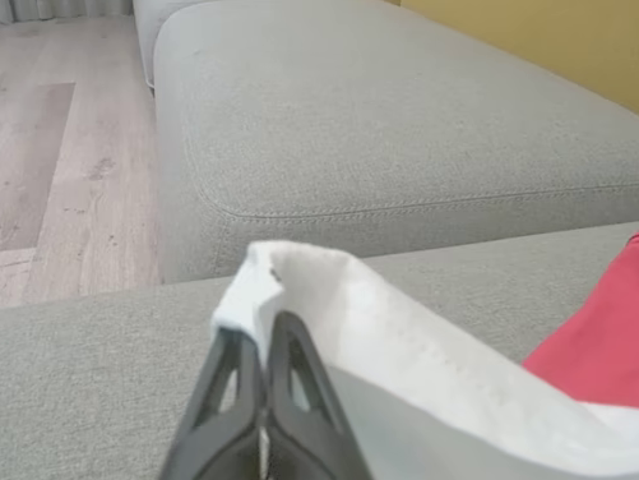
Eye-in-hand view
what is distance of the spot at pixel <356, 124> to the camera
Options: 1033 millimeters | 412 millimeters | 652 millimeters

652 millimeters

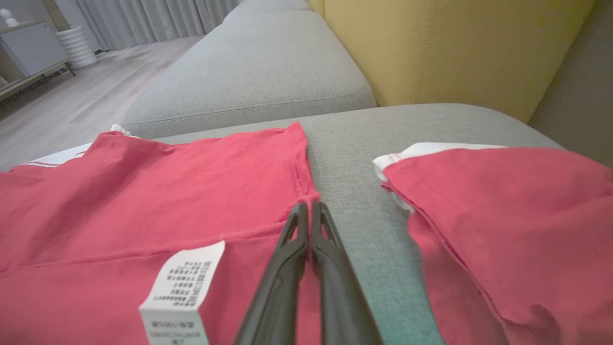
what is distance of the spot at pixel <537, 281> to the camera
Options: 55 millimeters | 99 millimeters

99 millimeters

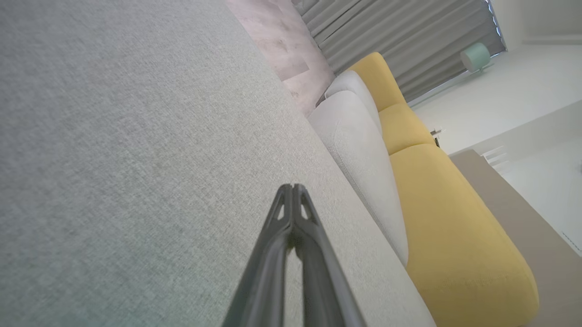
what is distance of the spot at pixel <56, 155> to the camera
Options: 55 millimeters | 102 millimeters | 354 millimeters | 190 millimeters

102 millimeters

